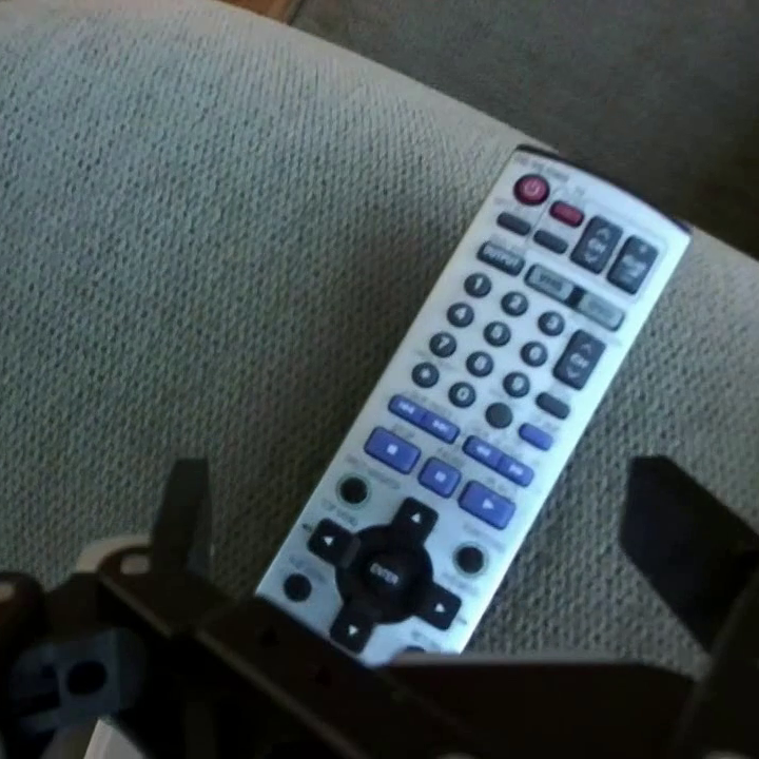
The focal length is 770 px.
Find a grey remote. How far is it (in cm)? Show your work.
Pixel: (474, 414)
Edges: (388, 365), (565, 467)
Span in pixels = √((565 - 388)² + (467 - 365)²) = 204 px
Physical span ≈ 5.2 cm
Depth = focal length · physical span / span in pixels = 770 · 5.2 / 204 = 19.6 cm
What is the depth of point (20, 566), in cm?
24.1
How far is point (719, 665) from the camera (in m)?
0.08
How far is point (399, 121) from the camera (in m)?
0.26
